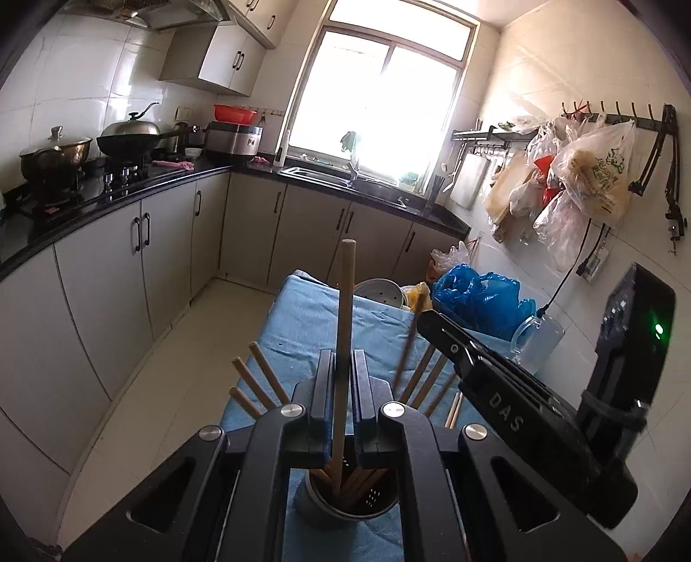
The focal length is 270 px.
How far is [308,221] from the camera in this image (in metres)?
1.441

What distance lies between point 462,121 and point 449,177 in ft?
1.556

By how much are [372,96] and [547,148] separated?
4.636ft

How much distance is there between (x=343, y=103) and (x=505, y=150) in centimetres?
119.2

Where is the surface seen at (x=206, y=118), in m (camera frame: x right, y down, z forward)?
(-0.978, -1.217, 1.425)

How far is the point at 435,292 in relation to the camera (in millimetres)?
964

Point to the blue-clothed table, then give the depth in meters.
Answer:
(302, 316), 0.481 meters

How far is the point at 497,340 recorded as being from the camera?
633 mm

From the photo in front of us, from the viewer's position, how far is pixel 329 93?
1576mm

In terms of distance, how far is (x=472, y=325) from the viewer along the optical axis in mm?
813

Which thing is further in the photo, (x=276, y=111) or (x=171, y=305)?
(x=276, y=111)

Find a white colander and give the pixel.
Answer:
[380, 295]

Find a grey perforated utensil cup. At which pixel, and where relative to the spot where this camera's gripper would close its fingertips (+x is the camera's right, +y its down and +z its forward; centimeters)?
(346, 505), offset (0.3, 14.9, 3.9)

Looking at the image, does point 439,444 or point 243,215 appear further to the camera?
point 243,215

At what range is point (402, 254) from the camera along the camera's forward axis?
1496 millimetres

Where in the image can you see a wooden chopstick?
(346, 303)

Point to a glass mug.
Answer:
(535, 341)

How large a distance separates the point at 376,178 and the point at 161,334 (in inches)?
68.55

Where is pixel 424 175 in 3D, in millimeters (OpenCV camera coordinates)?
(610, -852, 1800)

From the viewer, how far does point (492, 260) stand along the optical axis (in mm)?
1106

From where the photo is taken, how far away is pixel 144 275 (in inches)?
31.97

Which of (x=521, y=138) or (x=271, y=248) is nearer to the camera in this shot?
(x=521, y=138)

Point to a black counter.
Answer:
[108, 190]
